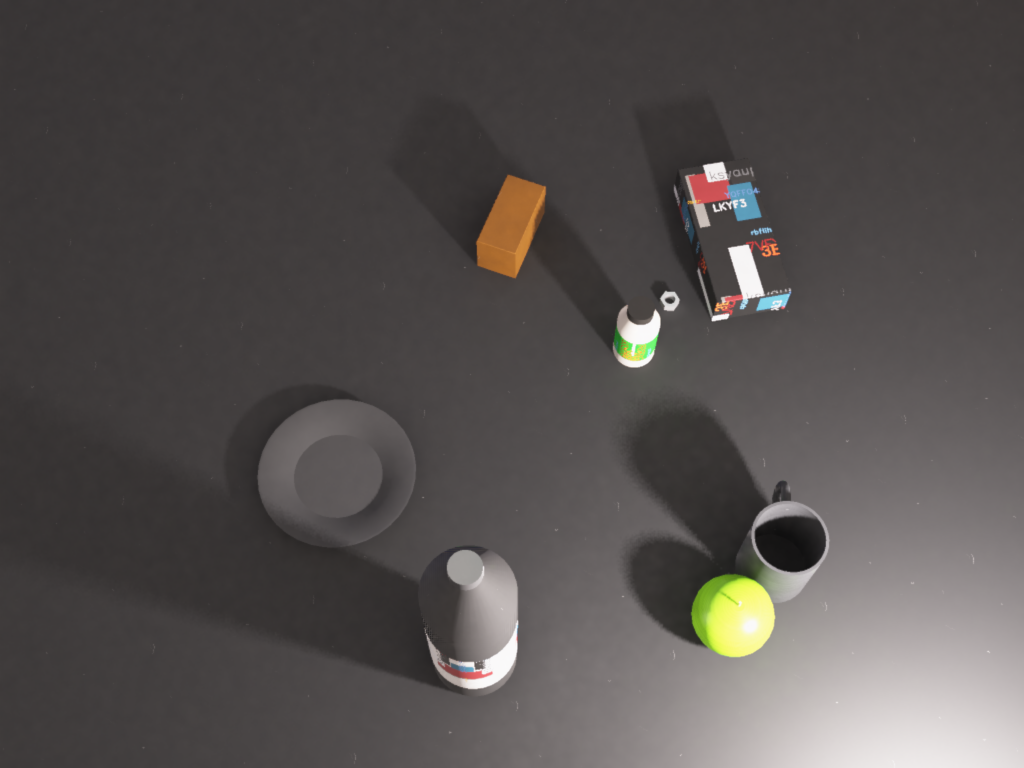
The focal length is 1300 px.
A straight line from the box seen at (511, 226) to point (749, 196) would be one foot long.
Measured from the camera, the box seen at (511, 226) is five feet away.
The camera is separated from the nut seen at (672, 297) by five feet.
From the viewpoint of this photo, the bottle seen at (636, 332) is five feet away.
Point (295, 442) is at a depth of five feet.
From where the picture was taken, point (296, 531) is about five feet away.
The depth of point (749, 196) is five feet.
